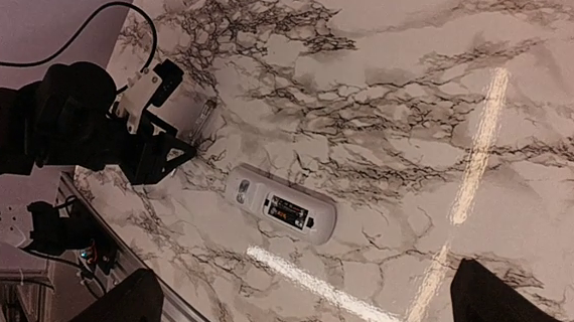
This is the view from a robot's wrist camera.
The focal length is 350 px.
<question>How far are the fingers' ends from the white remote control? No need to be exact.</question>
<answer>10 in</answer>
